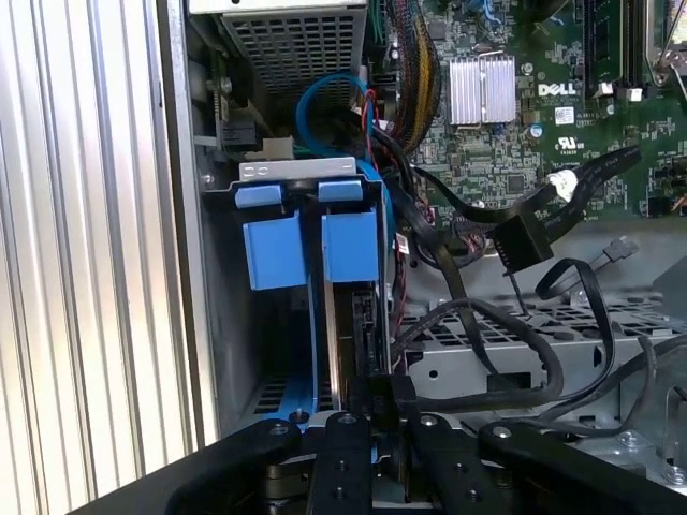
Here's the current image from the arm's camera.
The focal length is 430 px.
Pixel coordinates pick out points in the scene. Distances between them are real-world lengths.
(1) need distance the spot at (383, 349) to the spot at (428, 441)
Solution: That's roughly 7.2 cm.
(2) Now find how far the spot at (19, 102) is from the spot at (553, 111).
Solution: I'd say 38.2 cm.
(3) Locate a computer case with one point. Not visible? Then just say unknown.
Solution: (209, 323)
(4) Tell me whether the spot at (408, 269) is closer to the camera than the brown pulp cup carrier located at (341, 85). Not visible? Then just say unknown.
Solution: unknown
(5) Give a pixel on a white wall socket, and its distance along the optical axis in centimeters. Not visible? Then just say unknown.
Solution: unknown
